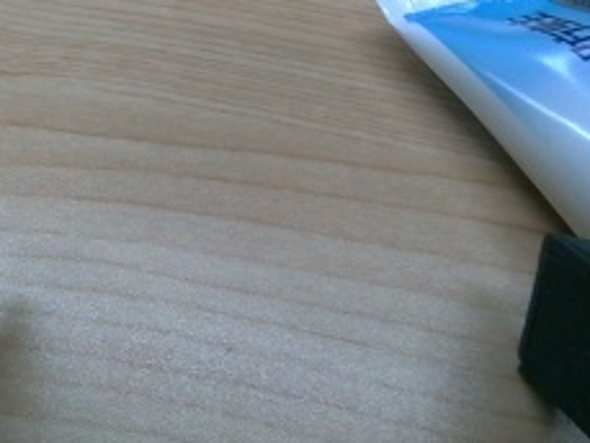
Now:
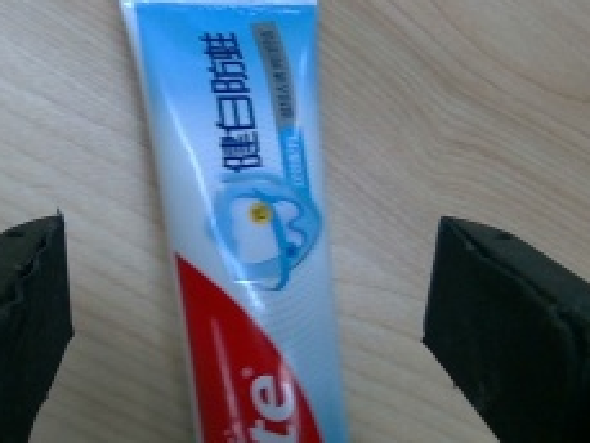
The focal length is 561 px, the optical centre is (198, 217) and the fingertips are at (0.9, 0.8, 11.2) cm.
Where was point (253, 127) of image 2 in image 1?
out of view
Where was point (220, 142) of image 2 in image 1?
out of view
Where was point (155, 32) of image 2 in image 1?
[450, 31]
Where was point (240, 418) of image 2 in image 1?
out of view
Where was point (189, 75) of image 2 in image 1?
[533, 53]
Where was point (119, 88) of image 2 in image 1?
[417, 126]
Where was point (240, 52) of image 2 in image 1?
[573, 21]
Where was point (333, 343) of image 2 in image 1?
out of view
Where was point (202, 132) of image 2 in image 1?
out of view
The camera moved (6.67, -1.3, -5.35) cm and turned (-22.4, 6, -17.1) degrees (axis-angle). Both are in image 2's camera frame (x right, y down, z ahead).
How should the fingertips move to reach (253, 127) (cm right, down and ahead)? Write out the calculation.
Match in image 1: out of view, so can't triangulate
Depth by eye ≈ 14.6 cm
Right of the camera = (x − centre x) × depth ÷ focal length = (253 − 198) × 14.6 ÷ 561 = 1.4 cm
Down from the camera = (y − centre y) × depth ÷ focal length = (127 − 217) × 14.6 ÷ 561 = -2.3 cm
From the fingertips = (right, down, depth) − fingertips = (1.4, -2.3, 14.6) − (0.9, 0.8, 11.2) = (0.5, -3.1, 3.4) cm
Between the fingers? no
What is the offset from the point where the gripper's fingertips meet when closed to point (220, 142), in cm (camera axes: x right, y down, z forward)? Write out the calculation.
Match in image 1: out of view, so can't triangulate
Depth by eye ≈ 14.4 cm
Right of the camera = (x − centre x) × depth ÷ focal length = (220 − 198) × 14.4 ÷ 561 = 0.6 cm
Down from the camera = (y − centre y) × depth ÷ focal length = (142 − 217) × 14.4 ÷ 561 = -1.9 cm
From the fingertips = (right, down, depth) − fingertips = (0.6, -1.9, 14.4) − (0.9, 0.8, 11.2) = (-0.3, -2.7, 3.2) cm
Between the fingers? no
